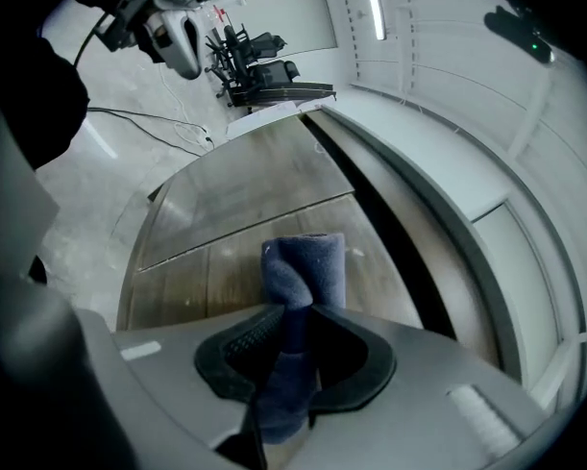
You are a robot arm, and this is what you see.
Roughly how far is the cloth at pixel (301, 279) from the door at pixel (229, 242) in the actual scene? No need to be exact. -> Around 11 centimetres.
Guess how far the door at pixel (229, 242) is from the lens. No need to be exact. -> Somewhere near 17 centimetres.
Need to know the nearer one: the surface at (199, 178) or the cloth at pixel (301, 279). -> That would be the cloth at pixel (301, 279).
Verify: the surface at (328, 103) has smaller depth from the camera than the surface at (378, 233). True or false? -> False
